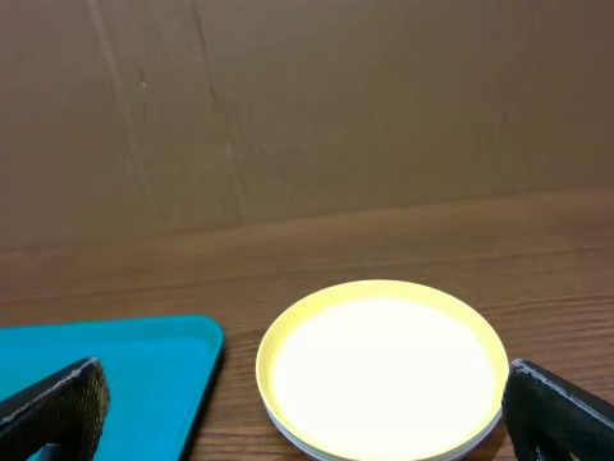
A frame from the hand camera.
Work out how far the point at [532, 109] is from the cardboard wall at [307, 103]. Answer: 30.3 cm.
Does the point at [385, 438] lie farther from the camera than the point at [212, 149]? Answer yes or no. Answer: No.
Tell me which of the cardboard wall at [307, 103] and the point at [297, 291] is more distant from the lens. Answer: The cardboard wall at [307, 103].
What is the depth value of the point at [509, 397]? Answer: 9.3 cm.
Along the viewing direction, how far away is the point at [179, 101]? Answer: 58.1 cm.
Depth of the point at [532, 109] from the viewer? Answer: 55.6 cm.
